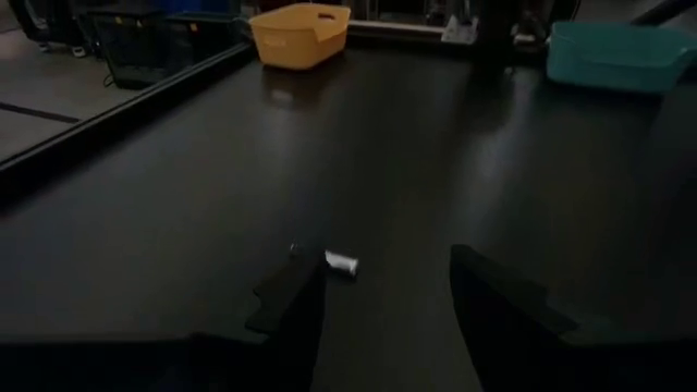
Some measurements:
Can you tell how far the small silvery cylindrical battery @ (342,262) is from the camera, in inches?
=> 8.7 in
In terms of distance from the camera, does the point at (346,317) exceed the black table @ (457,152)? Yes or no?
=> no
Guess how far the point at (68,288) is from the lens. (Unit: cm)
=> 21.0 cm
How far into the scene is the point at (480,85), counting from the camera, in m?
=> 0.461 m
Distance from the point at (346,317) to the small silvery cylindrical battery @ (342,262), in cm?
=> 3.6 cm
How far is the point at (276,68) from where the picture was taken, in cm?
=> 50.8 cm
